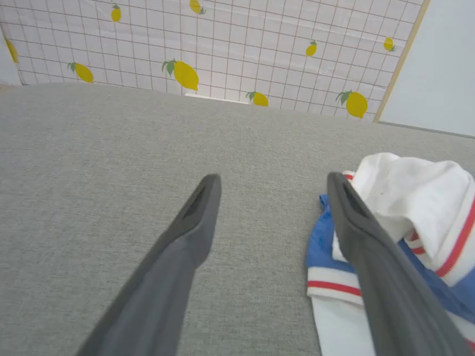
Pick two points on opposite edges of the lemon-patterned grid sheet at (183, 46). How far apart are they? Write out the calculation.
True size ≈ 123.7 cm
Edges: (14, 46), (404, 46)
Size in pixels = 404 − 14 = 390 px
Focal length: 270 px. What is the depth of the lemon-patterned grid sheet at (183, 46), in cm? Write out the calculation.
Distance = focal length × true size / size in pixels = 270 × 123.7 / 390 = 85.6 cm
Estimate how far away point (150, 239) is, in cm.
19.7
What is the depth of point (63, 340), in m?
0.143
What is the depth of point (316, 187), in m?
0.272
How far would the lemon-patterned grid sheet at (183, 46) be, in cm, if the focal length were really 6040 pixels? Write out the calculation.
Distance = focal length × true size / size in pixels = 6040 × 123.7 / 390 = 1915.8 cm
